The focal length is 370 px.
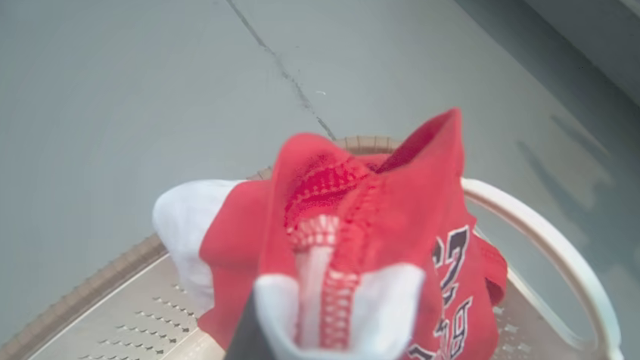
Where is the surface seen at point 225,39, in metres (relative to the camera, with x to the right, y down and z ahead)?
(-0.106, -0.159, 0.429)

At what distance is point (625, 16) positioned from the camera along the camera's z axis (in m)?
0.306

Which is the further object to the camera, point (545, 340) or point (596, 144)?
point (596, 144)

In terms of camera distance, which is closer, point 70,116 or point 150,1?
point 70,116

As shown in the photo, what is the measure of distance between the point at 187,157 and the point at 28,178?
0.536 feet

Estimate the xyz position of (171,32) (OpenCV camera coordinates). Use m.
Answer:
(-0.170, -0.168, 0.430)

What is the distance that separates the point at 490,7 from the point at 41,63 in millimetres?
526

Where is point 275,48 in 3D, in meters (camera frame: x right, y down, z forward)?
(-0.049, -0.148, 0.427)

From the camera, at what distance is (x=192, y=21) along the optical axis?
437 millimetres

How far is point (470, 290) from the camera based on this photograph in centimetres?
12.6

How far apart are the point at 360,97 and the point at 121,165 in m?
0.257

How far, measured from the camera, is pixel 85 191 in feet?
1.165

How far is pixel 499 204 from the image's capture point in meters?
0.161

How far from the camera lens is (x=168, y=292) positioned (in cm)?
23.0

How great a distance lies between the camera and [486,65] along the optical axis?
1.413 ft

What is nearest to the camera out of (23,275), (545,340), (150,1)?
(545,340)

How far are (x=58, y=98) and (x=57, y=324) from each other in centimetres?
30.6

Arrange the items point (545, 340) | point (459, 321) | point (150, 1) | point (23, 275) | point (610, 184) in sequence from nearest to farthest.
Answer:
point (459, 321) → point (545, 340) → point (23, 275) → point (610, 184) → point (150, 1)

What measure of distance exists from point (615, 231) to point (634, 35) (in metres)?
0.180

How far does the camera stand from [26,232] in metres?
0.338

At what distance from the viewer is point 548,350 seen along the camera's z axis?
0.187 meters

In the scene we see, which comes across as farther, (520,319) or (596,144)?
(596,144)

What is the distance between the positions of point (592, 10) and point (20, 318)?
0.576 meters
